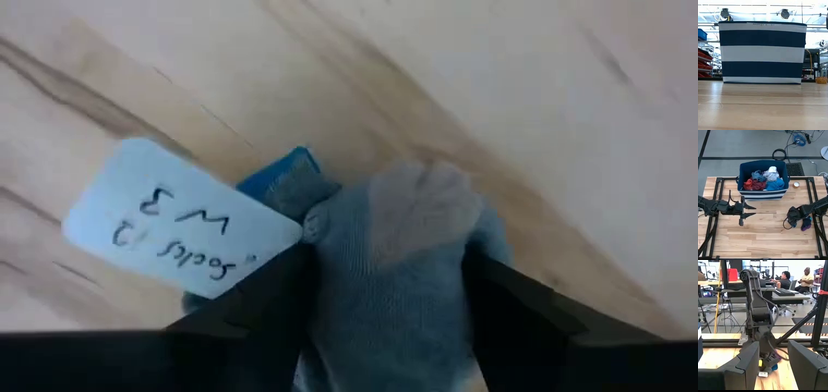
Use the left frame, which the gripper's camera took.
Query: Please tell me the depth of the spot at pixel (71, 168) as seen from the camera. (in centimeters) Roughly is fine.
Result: 11 cm.
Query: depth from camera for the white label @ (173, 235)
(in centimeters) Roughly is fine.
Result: 8 cm.
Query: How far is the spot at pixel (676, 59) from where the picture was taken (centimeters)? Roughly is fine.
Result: 10 cm.
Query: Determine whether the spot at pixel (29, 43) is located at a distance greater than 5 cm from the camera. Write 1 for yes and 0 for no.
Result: 1
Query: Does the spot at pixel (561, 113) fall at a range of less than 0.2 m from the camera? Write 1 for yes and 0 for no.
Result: 1
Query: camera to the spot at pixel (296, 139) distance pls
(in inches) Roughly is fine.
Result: 4 in.
